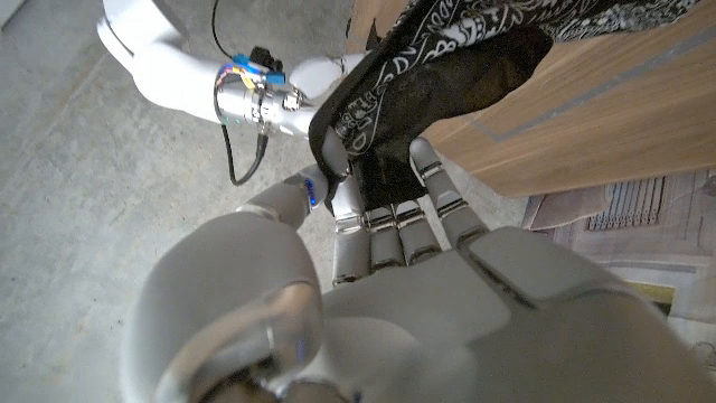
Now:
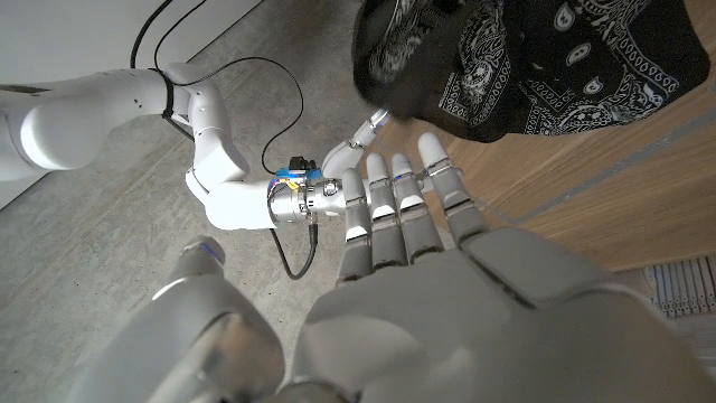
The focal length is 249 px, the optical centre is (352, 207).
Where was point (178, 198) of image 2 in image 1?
[137, 106]
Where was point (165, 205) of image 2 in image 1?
[123, 113]
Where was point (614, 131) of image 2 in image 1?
[621, 39]
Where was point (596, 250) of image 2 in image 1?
[569, 168]
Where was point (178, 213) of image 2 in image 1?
[140, 123]
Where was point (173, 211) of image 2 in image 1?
[135, 120]
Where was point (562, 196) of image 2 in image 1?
[549, 113]
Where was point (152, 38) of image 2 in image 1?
out of view
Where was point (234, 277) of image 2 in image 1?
[214, 191]
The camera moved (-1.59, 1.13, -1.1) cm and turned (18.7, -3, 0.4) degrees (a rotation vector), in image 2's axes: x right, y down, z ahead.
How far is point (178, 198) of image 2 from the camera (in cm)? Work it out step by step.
In image 1: (137, 106)
Lens distortion: small, but non-square pixels can throw off triangulation
Depth by eye: about 77.3 cm
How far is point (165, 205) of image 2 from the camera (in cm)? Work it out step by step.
In image 1: (123, 113)
Lens distortion: small, but non-square pixels can throw off triangulation
Depth by eye: about 76.0 cm
